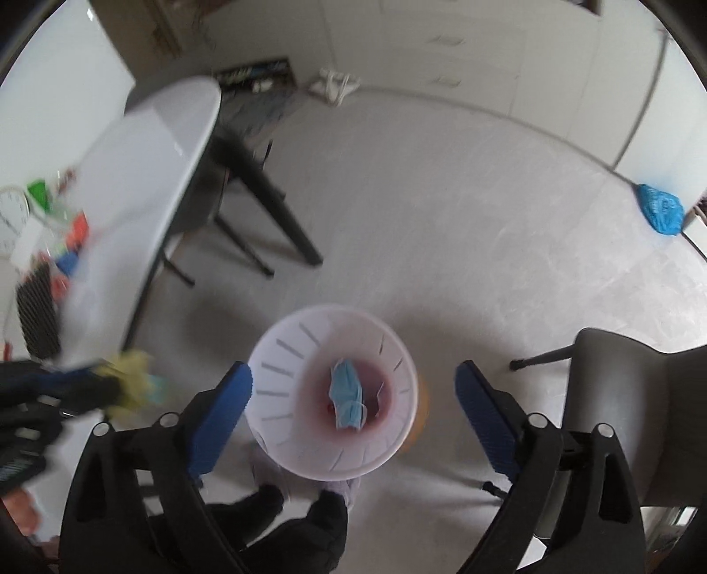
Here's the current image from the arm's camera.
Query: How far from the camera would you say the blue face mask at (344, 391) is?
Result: 51.7 centimetres
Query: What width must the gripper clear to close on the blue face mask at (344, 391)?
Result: 6.7 centimetres
